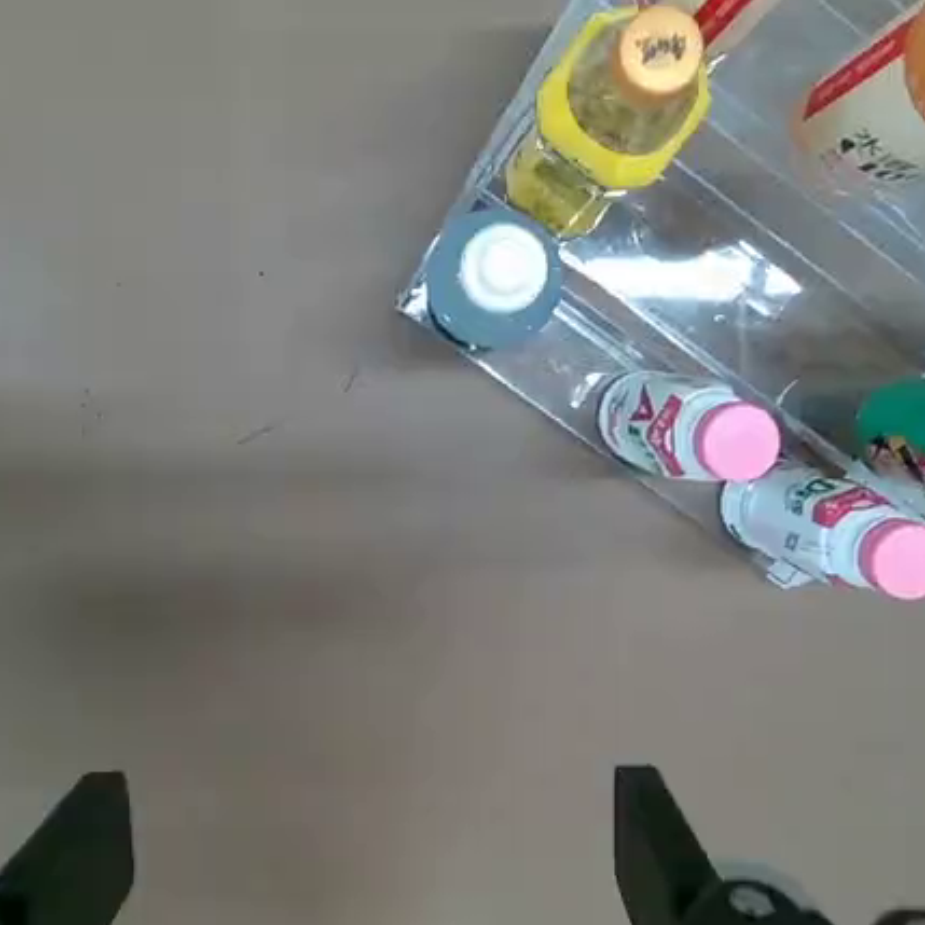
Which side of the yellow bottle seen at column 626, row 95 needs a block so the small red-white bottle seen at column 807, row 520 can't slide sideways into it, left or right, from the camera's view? Right
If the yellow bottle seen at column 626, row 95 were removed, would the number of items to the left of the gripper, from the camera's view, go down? No
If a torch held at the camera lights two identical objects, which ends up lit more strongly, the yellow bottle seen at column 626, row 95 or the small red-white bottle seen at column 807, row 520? The yellow bottle
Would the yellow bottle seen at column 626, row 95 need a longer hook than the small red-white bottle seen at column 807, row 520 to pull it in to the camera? No
